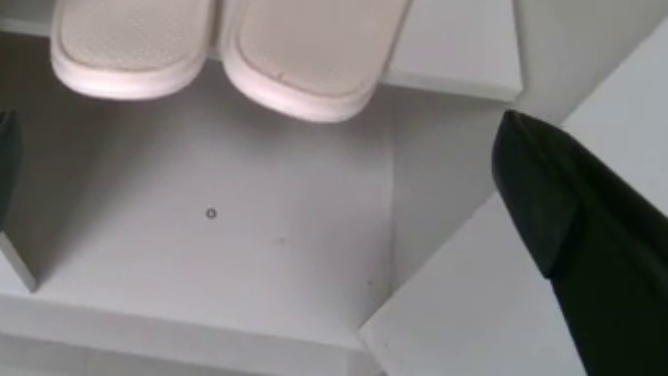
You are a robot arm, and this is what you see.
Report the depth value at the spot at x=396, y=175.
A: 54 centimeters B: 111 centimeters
A
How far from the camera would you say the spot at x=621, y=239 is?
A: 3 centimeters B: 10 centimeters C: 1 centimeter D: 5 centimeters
B
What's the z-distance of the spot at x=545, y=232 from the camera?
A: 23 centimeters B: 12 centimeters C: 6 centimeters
B
